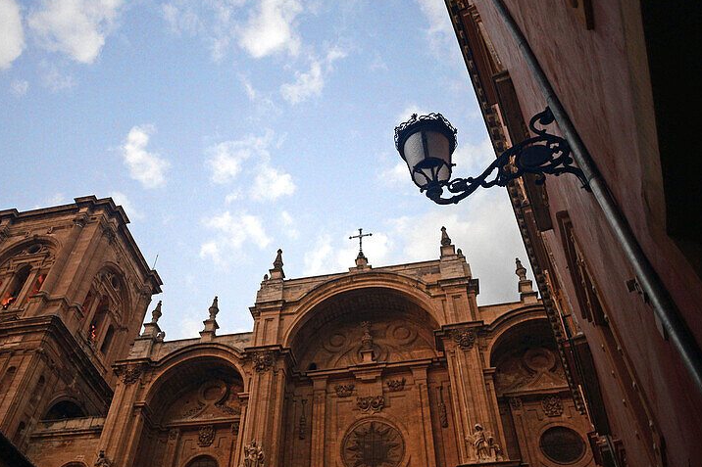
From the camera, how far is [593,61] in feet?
10.1

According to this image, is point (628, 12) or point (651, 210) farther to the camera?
point (651, 210)

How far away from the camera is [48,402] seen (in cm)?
2932

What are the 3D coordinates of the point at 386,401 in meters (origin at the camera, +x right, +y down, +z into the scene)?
(1.40, 6.82, 24.18)

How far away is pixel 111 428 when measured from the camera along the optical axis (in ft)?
78.2

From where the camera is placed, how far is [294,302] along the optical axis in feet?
87.1

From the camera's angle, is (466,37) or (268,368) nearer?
(466,37)

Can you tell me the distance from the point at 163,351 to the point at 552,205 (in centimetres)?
2180

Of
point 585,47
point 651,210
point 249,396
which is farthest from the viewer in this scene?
point 249,396

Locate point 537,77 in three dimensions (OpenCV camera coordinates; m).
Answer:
(1.49, -1.25, 4.84)

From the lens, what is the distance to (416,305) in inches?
1038

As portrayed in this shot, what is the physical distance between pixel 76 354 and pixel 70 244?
7511mm

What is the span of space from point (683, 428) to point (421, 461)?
64.5ft

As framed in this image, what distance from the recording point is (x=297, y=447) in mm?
23250

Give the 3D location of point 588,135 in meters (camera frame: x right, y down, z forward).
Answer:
(1.58, -0.65, 4.05)

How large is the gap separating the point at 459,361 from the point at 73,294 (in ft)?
75.2

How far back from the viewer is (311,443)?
23486 mm

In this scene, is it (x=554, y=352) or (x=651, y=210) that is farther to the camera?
(x=554, y=352)

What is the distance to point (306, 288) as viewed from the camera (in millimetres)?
28063

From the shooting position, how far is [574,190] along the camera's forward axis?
19.9 feet

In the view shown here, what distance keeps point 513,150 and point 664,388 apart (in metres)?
2.06

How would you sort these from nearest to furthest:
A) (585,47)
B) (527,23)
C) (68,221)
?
1. (585,47)
2. (527,23)
3. (68,221)

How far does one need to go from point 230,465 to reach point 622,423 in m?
16.3
